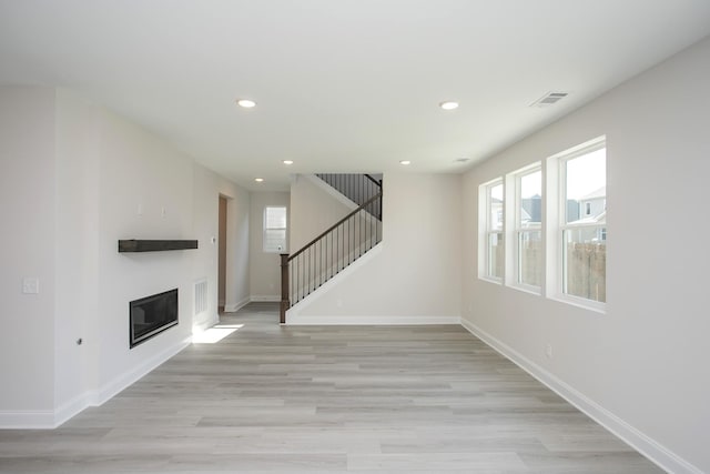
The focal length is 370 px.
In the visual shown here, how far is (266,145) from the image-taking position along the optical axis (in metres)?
4.64

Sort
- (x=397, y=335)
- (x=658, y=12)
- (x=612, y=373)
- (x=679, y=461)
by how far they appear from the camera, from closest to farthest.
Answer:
(x=658, y=12) → (x=679, y=461) → (x=612, y=373) → (x=397, y=335)

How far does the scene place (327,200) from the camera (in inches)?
305

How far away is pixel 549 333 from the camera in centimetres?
373

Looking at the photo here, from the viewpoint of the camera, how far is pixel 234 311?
7.68 m

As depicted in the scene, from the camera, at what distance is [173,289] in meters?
4.65

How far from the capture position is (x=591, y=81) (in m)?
2.74

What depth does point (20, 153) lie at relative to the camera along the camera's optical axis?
2.90 meters

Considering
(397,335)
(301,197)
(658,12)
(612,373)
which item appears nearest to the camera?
(658,12)

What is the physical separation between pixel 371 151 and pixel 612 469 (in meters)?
3.88

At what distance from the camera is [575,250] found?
3562mm

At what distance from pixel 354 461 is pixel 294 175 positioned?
5509 millimetres

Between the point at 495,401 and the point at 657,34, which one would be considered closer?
the point at 657,34

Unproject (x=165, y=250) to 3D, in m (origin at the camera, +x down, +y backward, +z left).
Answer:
(0.15, -4.12, 2.11)

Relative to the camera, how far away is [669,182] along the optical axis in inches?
94.5

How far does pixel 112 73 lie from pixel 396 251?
15.7ft

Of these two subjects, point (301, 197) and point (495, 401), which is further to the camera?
point (301, 197)

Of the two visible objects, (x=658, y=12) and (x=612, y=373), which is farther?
(x=612, y=373)

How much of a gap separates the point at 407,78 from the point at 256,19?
1.16 metres

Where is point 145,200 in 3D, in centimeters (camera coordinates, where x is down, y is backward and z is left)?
(-40, -402, 227)

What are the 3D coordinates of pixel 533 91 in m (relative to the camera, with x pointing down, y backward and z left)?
(-1.15, -2.93, -1.41)

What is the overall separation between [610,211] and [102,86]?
410 cm

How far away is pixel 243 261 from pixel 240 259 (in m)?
0.29
